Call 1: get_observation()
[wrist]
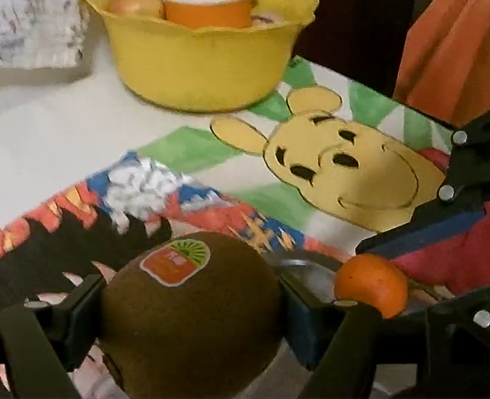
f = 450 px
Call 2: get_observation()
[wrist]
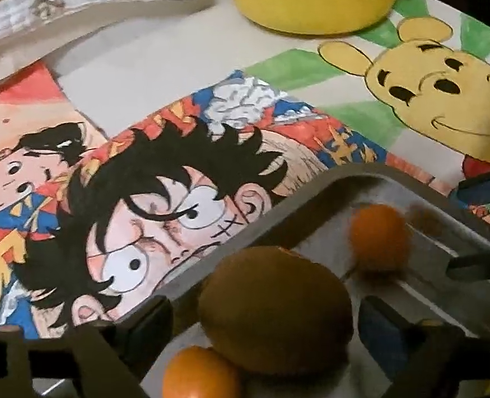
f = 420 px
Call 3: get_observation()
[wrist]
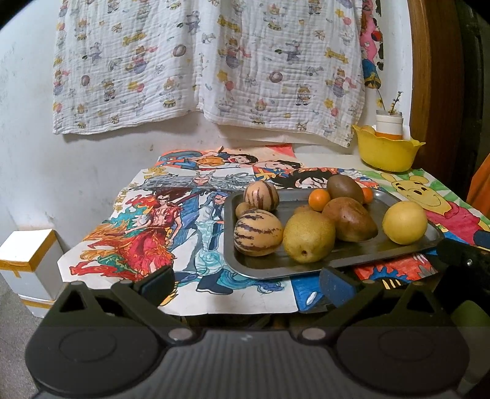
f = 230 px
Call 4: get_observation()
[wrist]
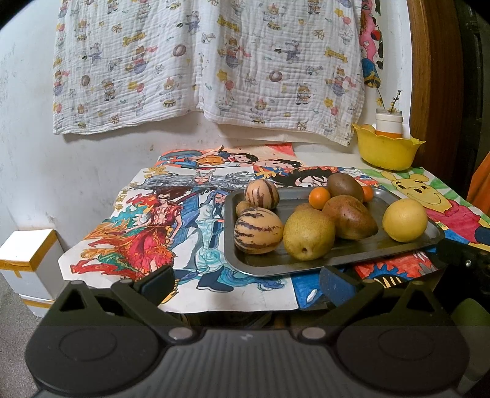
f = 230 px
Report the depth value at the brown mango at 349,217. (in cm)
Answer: approximately 24.1 cm
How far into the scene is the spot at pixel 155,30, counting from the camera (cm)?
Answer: approximately 43.4 cm
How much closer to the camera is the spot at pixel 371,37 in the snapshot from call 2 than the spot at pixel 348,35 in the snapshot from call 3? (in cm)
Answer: 7.1 cm
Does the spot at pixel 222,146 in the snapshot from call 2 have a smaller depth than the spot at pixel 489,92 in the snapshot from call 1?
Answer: yes
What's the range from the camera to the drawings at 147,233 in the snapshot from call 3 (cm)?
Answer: approximately 28.8 cm
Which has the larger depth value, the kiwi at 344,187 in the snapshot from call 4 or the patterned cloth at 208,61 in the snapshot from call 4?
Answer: the patterned cloth
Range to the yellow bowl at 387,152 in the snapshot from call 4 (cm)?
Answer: approximately 48.5 cm
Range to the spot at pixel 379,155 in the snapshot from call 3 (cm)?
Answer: approximately 50.8 cm
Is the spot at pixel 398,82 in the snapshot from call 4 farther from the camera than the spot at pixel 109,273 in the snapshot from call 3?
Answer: yes
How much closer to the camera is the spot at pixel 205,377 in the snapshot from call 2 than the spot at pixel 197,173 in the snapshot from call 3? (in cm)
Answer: 34.2 cm
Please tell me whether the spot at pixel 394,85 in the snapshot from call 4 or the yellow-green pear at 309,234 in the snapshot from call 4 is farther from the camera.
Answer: the spot at pixel 394,85 in the snapshot from call 4
